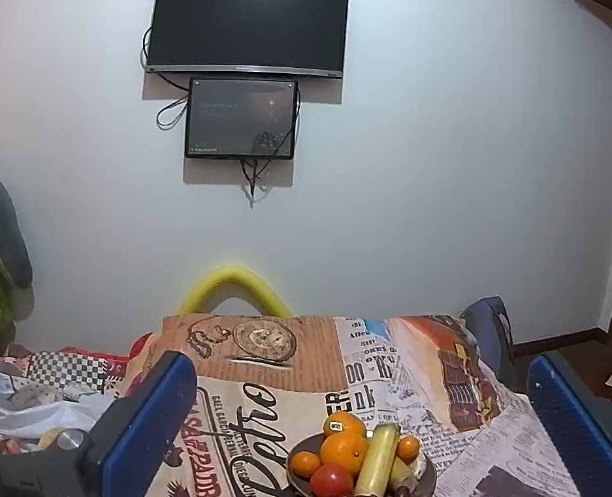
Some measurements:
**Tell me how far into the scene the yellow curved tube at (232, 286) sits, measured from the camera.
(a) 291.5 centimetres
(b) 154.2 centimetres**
b

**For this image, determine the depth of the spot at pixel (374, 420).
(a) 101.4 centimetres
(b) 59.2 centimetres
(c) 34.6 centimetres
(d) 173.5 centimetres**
b

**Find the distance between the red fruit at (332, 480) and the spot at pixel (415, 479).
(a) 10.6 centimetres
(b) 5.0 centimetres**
a

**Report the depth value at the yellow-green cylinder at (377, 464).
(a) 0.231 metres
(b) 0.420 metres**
b

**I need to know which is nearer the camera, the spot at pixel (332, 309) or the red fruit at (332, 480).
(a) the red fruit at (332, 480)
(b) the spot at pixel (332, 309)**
a

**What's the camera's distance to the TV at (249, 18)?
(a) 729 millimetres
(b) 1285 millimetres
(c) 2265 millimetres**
b

